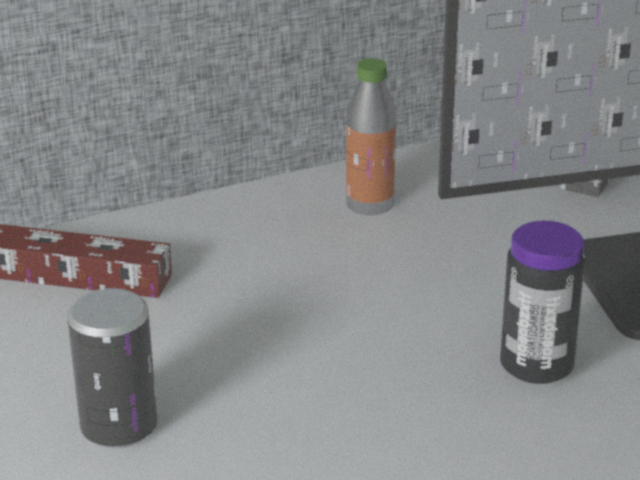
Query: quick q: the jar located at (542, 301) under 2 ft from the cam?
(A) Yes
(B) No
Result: (B)
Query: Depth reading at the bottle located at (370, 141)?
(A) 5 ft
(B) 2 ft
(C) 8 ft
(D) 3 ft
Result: (A)
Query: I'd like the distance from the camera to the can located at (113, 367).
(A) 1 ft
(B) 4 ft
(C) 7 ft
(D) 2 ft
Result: (B)
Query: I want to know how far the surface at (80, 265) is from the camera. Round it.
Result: 5 ft.
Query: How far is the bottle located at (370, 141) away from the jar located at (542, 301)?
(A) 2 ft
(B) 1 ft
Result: (B)
